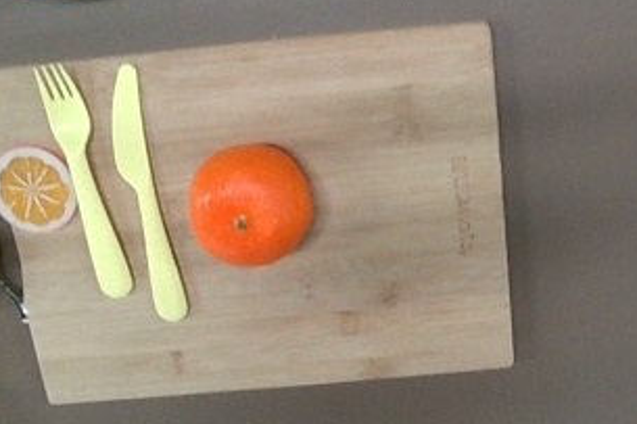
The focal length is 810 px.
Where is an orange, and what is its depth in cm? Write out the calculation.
Pixel: (249, 203)
Endpoints: (189, 205), (314, 205)
Size in pixels = 314 - 189 = 125 px
Real size ≈ 7.4 cm
Depth = focal length * real size / size in pixels = 810 * 7.4 / 125 = 48.0 cm
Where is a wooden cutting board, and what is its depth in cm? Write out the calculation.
Pixel: (370, 115)
Endpoints: (17, 235), (504, 194)
Size in pixels = sqrt((504 - 17)^2 + (235 - 194)^2) = 489 px
Real size ≈ 32.3 cm
Depth = focal length * real size / size in pixels = 810 * 32.3 / 489 = 53.5 cm
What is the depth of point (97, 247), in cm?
53.0
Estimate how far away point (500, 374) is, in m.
0.579
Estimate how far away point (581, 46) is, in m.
0.519
